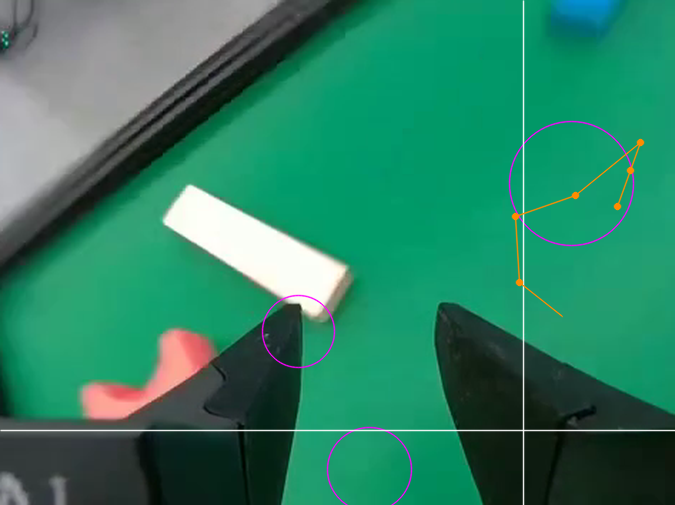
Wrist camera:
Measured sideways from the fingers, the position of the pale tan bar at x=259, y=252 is 4.8 centimeters to the left.
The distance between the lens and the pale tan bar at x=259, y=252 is 25.7 centimeters.
